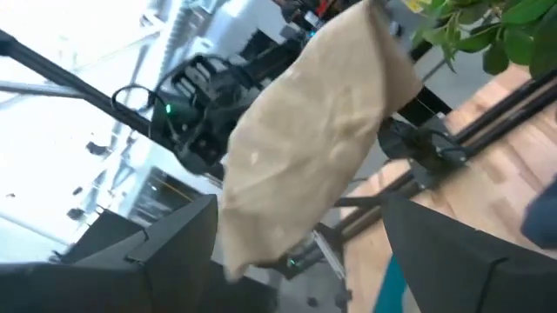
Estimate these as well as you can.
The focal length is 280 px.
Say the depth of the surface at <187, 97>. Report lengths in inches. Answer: 14.5 inches.
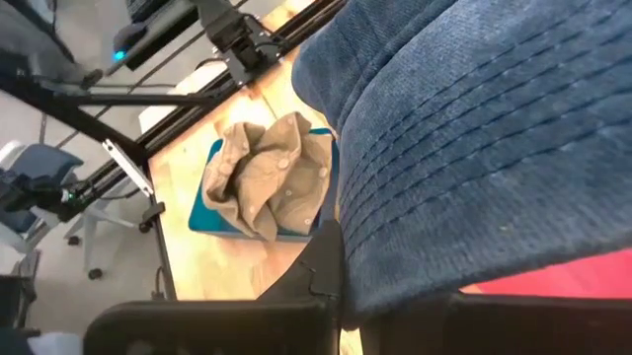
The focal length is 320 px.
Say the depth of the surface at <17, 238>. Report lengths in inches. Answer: 61.4 inches.
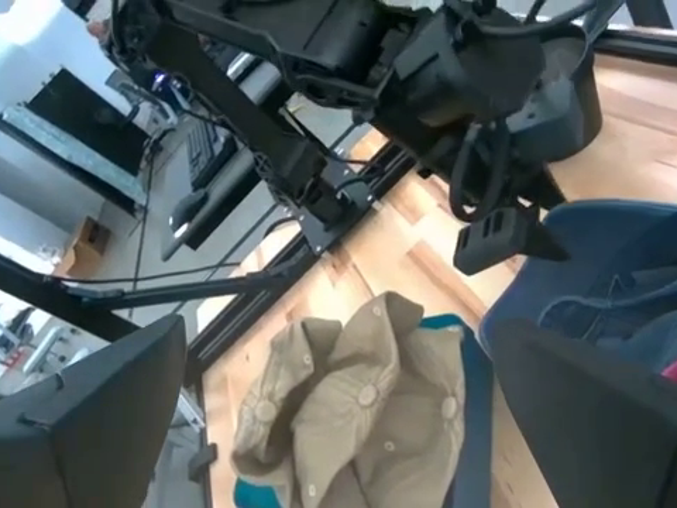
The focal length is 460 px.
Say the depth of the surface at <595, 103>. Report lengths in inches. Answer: 18.9 inches.
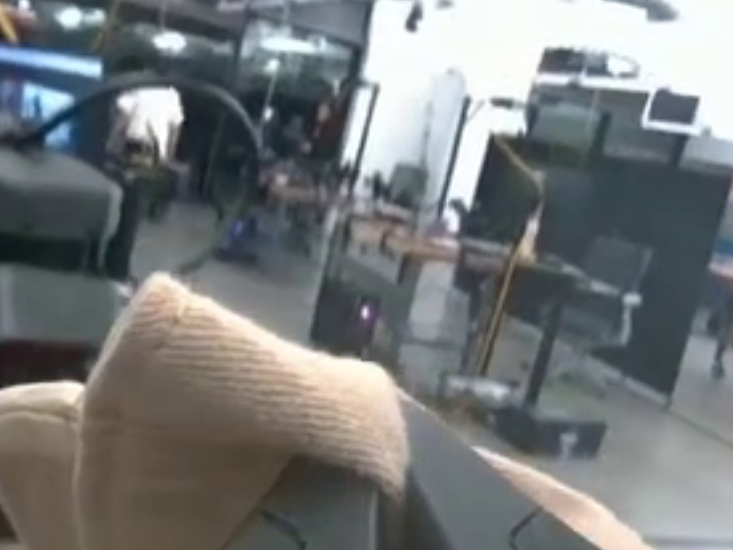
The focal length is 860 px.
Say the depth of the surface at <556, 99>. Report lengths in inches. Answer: 231.9 inches.
